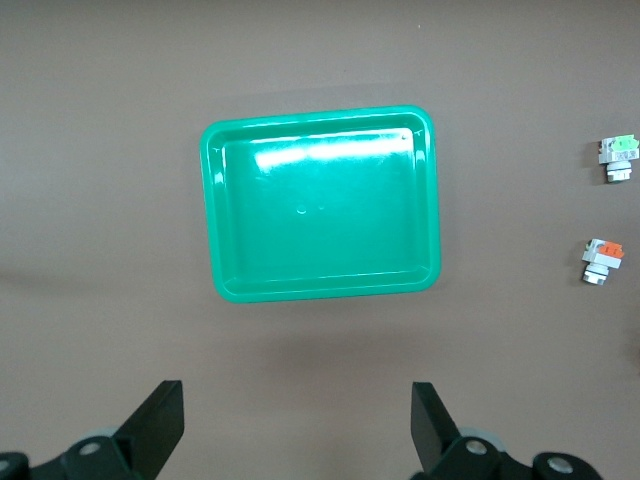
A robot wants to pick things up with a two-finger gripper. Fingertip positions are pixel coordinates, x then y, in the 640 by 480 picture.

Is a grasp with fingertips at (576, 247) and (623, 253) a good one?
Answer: Yes

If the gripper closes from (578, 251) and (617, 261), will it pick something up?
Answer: Yes

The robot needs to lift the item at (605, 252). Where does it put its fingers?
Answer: [[572, 250], [619, 272]]

